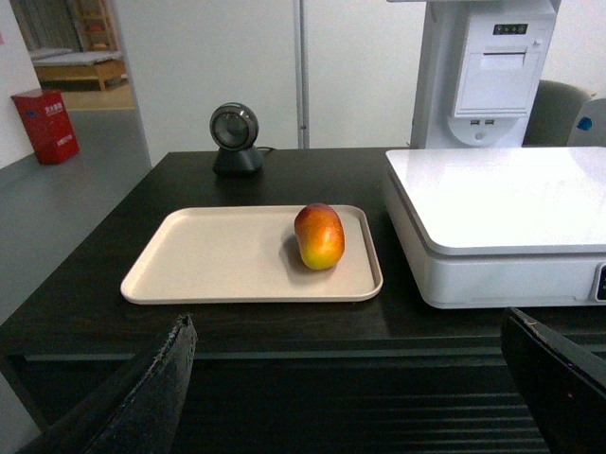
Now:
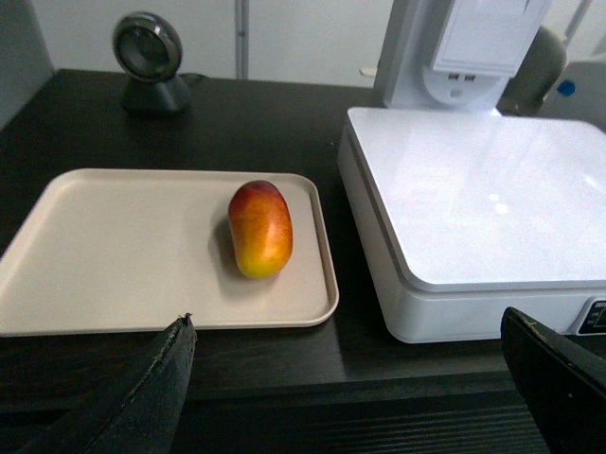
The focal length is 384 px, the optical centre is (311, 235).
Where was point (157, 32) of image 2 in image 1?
[241, 114]
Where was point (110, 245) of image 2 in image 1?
[207, 254]
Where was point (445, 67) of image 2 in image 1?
[464, 114]
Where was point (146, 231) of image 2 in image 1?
[233, 245]
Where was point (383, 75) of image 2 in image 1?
[417, 129]
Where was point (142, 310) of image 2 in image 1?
[231, 292]
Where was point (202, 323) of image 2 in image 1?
[275, 298]
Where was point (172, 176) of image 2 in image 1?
[252, 210]
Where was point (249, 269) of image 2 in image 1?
[310, 258]
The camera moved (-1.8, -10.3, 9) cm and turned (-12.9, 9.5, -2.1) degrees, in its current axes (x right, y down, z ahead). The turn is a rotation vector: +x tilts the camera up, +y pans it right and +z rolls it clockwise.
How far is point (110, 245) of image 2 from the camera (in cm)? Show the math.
In image 1: (207, 254)
Lens distortion: small
Without the rotation = (207, 254) rotated by (12.9, -9.5, 2.1) degrees = (133, 160)
Disparity in y = 160 - 245 = -85 px
Pixels from centre = 160 - 235 = -75 px
Depth = (focal length * move down - pixels from centre * move ahead) / disparity = (384 * (-10.3) - (-75) * 9) / (-85) = (-3955.2 - (-675)) / (-85) = -3280.2 / (-85) = 38.6 cm
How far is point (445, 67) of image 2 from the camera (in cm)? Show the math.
In image 1: (464, 114)
Lens distortion: small
Without the rotation = (464, 114) rotated by (12.9, -9.5, 2.1) degrees = (411, 25)
Disparity in y = 25 - 67 = -42 px
Pixels from centre = 25 - 235 = -210 px
Depth = (focal length * move down - pixels from centre * move ahead) / disparity = (384 * (-10.3) - (-210) * 9) / (-42) = (-3955.2 - (-1890)) / (-42) = -2065.2 / (-42) = 49.2 cm
